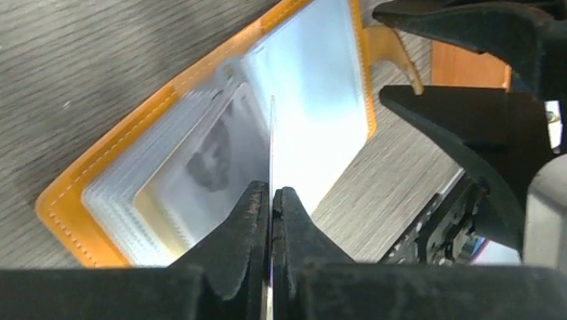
The camera is separated from the spot at pixel (515, 119) by 20.3 centimeters.
The spot at pixel (84, 141) sits 14.0 centimeters from the camera.
Along the camera's viewing axis, the spot at pixel (321, 194) is 22.4 centimeters out.
The real-world distance between the spot at pixel (128, 161) and the spot at pixel (559, 173) is approximately 11.2 centimeters.
The depth of the spot at pixel (128, 161) is 14.1 centimeters.
The vector from the spot at pixel (255, 108) to the spot at pixel (321, 194) has a length of 7.2 centimeters.
The direct distance between the spot at pixel (515, 119) and the spot at pixel (537, 40) works out to 8.7 centimeters.
